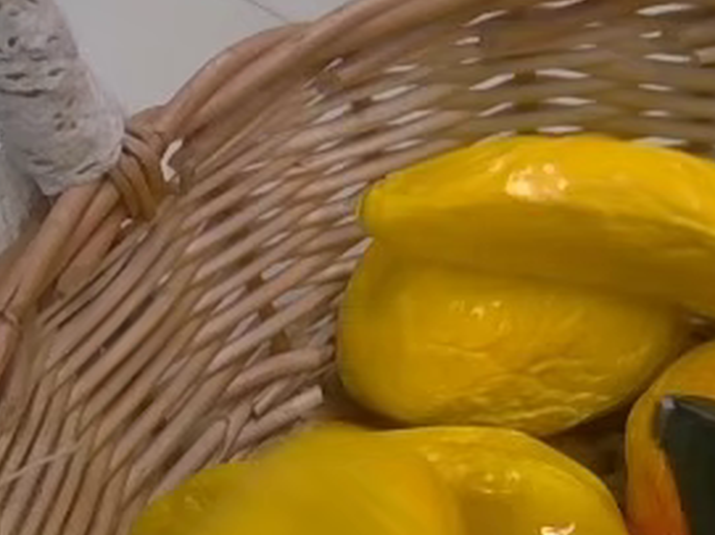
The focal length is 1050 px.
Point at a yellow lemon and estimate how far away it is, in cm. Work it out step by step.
Position in the image: (444, 343)
Endpoints: (342, 321), (641, 385)
Span in pixels = sqrt((641 - 342)^2 + (385 - 321)^2) = 306 px
Physical span: about 5.9 cm
Distance = focal length * physical span / span in pixels = 1050 * 5.9 / 306 = 20.2 cm
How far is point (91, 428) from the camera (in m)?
0.198
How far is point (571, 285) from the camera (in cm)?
19.8
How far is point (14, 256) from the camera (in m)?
0.180
